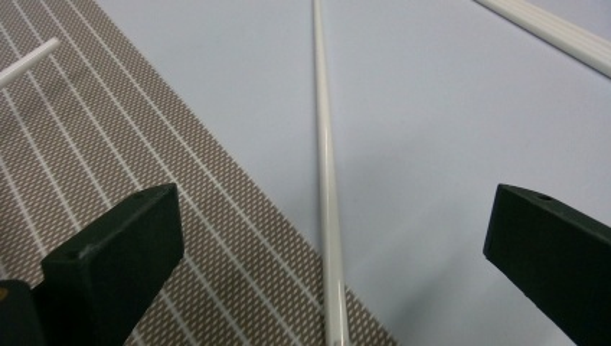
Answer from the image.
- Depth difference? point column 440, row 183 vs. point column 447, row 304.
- Roughly 2.6 centimetres.
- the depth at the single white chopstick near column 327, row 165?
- Roughly 14.0 centimetres.
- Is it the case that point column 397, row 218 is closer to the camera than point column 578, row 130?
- Yes.
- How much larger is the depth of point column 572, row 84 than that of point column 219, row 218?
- Roughly 5.3 centimetres.
